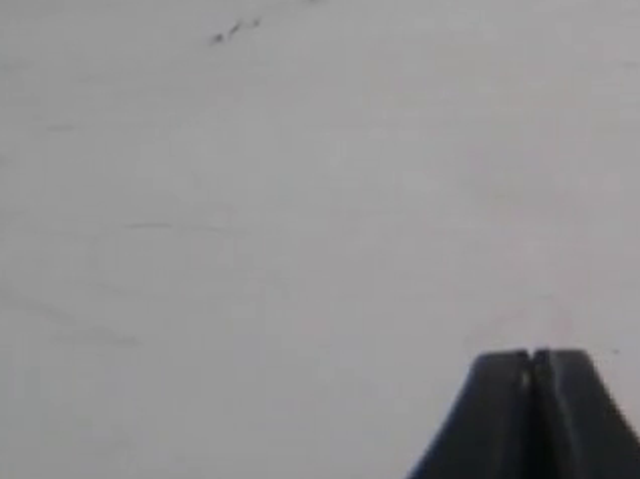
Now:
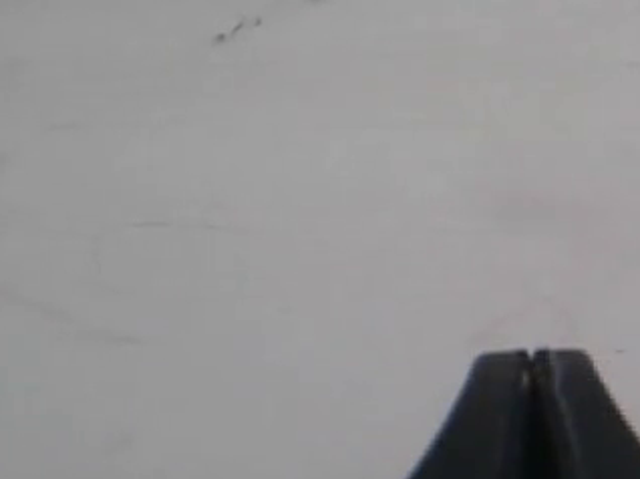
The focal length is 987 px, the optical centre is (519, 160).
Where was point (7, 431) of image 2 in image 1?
[3, 432]
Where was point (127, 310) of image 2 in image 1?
[124, 311]
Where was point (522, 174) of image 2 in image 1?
[519, 174]
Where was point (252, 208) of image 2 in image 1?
[249, 208]
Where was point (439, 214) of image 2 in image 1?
[436, 214]
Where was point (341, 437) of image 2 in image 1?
[337, 437]
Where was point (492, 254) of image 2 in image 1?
[488, 254]
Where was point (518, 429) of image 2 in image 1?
on the gripper
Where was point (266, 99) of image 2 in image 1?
[263, 100]
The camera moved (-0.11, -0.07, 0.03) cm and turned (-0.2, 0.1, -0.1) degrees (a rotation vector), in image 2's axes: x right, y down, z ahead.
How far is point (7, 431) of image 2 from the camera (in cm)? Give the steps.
Same point in image 1: (3, 432)
Lens distortion: too large to triangulate
Depth by eye ≈ 22.7 cm
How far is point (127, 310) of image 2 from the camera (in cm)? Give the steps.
Same point in image 1: (124, 311)
Lens distortion: small
With the camera's turn undone = (124, 311) rotated by (0.2, -0.1, 0.1) degrees = (122, 307)
Parallax in x = 122 - 127 = -5 px, too small to triangulate
Depth by eye ≈ 23.9 cm
